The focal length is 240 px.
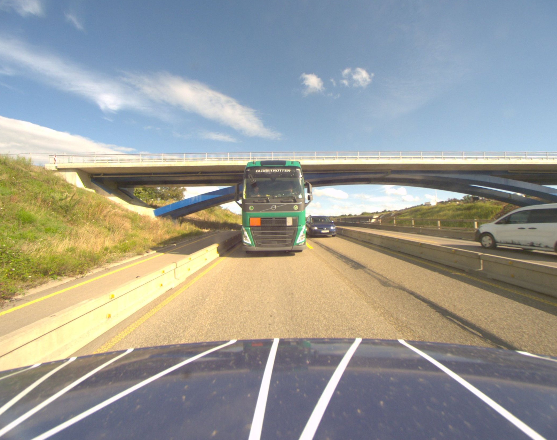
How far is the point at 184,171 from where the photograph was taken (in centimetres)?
2898

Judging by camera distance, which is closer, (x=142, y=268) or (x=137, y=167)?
(x=142, y=268)

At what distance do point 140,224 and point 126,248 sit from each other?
8712 millimetres

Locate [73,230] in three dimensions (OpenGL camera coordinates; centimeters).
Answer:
(-1035, -53, -1221)

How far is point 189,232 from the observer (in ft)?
64.0

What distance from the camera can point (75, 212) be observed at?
1331cm

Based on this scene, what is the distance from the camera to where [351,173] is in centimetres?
3021

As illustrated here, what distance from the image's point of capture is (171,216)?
34202 mm

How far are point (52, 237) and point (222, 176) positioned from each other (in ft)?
66.4

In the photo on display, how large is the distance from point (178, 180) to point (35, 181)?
17.3m

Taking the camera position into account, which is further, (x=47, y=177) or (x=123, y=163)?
(x=123, y=163)

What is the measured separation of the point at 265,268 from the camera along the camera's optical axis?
7.63 metres

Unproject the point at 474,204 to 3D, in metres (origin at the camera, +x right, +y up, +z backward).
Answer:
(47.59, 3.68, -59.41)

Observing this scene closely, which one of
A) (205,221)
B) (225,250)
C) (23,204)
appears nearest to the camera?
(225,250)

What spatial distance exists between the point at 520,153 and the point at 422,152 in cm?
1159

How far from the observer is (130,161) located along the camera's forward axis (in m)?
27.8

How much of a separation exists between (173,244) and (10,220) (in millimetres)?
6842

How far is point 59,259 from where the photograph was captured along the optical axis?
21.9 ft

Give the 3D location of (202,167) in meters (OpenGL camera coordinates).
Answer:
(-8.80, 6.01, -27.91)

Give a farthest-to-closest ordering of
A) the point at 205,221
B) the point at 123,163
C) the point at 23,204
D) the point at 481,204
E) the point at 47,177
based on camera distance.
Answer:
the point at 481,204 > the point at 205,221 > the point at 123,163 > the point at 47,177 > the point at 23,204

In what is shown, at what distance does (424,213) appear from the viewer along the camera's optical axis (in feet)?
251

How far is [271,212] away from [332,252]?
3362 millimetres

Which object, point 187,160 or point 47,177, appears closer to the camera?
point 47,177
